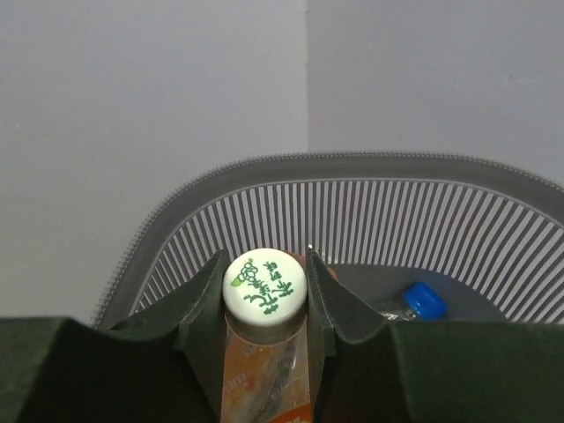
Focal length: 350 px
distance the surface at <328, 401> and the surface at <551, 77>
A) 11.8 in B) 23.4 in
A
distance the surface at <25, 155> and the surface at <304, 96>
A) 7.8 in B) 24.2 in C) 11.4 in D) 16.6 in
C
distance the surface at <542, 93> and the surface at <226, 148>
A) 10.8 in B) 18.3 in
A
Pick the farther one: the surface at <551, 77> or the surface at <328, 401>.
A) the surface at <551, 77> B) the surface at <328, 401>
A
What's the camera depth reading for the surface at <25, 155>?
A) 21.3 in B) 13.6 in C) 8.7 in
C
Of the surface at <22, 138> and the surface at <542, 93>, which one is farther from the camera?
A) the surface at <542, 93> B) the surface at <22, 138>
A
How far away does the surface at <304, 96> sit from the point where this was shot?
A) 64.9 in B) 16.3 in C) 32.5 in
B
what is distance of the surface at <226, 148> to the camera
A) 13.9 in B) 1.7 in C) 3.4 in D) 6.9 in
A
